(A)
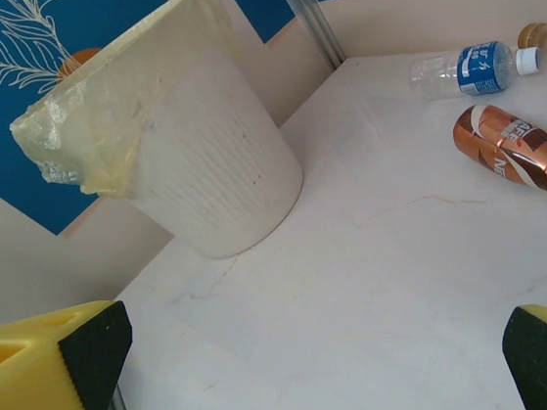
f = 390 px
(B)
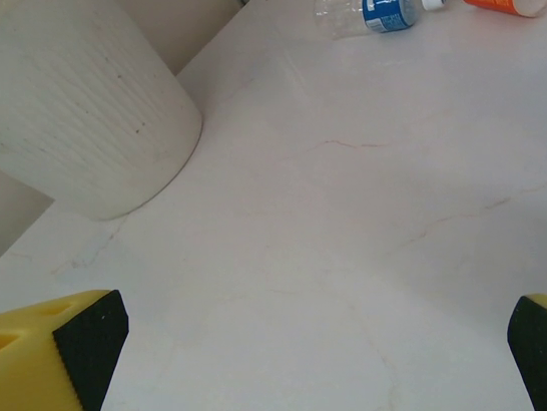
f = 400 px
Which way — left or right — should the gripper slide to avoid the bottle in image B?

left

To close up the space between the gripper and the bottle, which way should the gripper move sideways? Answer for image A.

right

